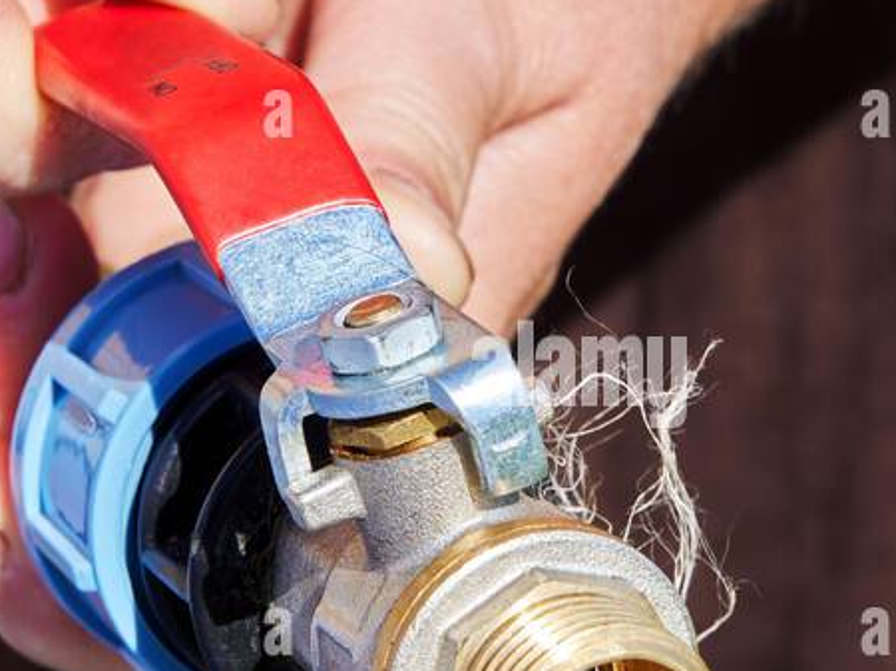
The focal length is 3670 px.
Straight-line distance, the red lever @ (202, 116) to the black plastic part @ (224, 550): 4 cm.
